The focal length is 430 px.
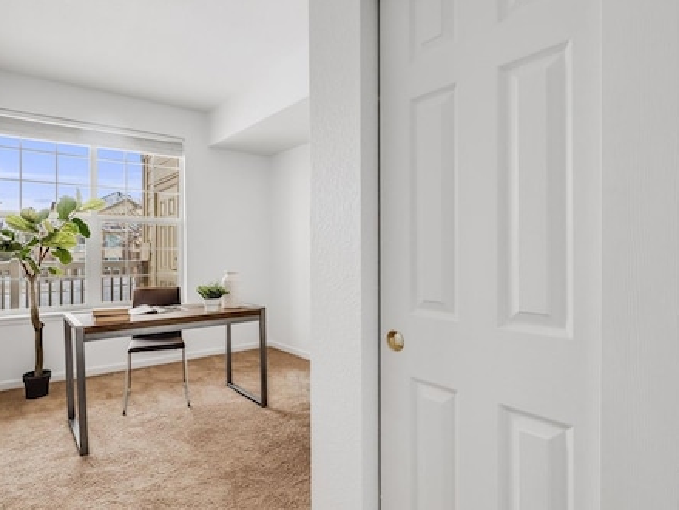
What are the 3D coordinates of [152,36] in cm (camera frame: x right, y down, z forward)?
(-132, -153, 283)

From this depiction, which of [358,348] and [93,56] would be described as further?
[93,56]

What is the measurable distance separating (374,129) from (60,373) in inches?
143

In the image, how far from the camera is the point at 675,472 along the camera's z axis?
2.68 ft

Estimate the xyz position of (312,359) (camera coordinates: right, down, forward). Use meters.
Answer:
(-0.10, 0.36, 1.49)

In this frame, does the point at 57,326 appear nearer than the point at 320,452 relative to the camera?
No

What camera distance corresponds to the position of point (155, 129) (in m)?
4.05

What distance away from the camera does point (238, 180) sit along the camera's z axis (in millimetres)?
4722

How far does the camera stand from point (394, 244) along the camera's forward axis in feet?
4.19

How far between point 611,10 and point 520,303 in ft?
1.92

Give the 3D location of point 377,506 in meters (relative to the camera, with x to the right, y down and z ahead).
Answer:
(0.10, 0.75, 1.33)

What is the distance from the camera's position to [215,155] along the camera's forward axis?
4515 mm

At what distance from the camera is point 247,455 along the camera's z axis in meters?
2.37

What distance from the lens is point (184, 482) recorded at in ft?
6.73

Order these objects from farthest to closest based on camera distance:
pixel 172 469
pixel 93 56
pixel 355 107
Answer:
pixel 93 56 > pixel 172 469 > pixel 355 107

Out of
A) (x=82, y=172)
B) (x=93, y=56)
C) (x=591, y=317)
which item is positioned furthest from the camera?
(x=82, y=172)

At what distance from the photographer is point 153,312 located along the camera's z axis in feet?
9.02

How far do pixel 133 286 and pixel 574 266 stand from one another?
13.3 feet

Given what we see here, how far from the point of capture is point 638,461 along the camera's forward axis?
850mm

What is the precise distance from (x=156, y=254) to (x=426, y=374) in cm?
376

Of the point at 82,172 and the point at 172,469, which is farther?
the point at 82,172

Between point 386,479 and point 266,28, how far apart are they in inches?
109

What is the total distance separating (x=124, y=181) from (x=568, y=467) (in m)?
4.15
